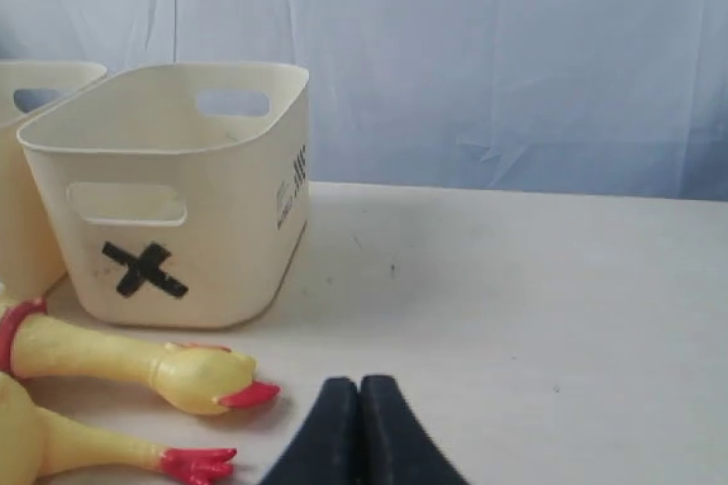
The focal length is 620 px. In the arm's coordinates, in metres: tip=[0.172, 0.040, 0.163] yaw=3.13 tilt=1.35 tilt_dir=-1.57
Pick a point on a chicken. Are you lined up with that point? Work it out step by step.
Chicken: pixel (13, 442)
Spot straight below the gripper: below the picture
Offset right in the picture: about -0.176 m
Offset up in the picture: about 0.130 m
Picture right, in the arm's axes = (cos(yaw), sin(yaw)) = (cos(3.13), sin(3.13)) = (-1.000, 0.012)
Picture up, in the arm's axes = (-sin(yaw), cos(yaw)) = (-0.012, -1.000)
Move = offset right * picture right + offset up * picture up = -0.176 * (-1.000, 0.012) + 0.130 * (-0.012, -1.000) = (0.174, -0.132) m
Target = tip + move = (0.172, 0.040) + (0.174, -0.132) = (0.346, -0.092) m
Distance to move = sqrt(0.174^2 + (-0.132)^2) = 0.218 m
Lined up (within 0.02 m)? 0.218 >= 0.02, so no
